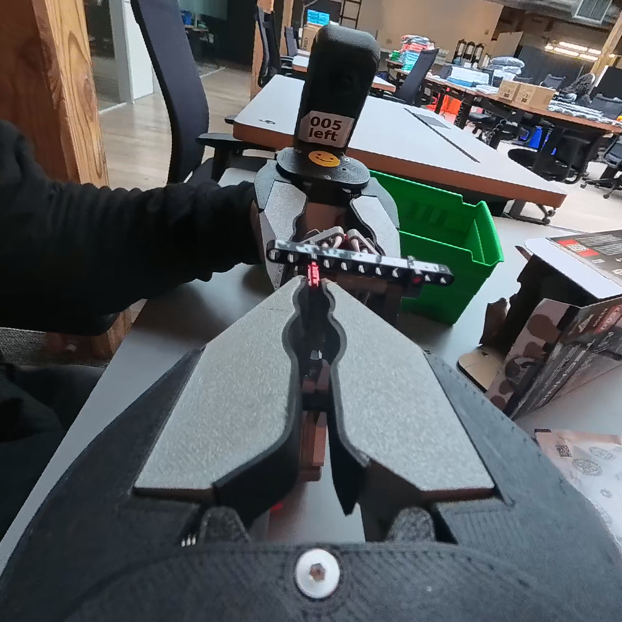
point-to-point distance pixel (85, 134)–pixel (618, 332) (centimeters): 107.3
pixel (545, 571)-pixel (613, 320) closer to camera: pixel (545, 571)
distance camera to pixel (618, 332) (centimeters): 34.2
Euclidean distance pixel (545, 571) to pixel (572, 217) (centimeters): 445.5
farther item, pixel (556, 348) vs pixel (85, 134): pixel (85, 134)
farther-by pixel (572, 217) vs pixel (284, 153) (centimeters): 332.2
